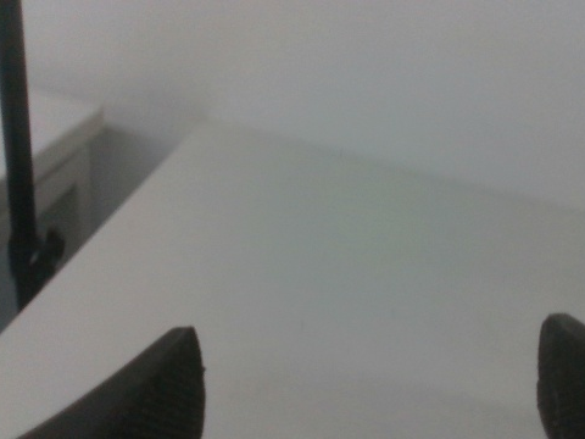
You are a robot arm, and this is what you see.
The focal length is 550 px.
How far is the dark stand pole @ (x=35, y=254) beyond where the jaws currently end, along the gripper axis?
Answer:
28.7 cm.
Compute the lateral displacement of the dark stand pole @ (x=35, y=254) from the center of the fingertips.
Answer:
24.9 cm left.
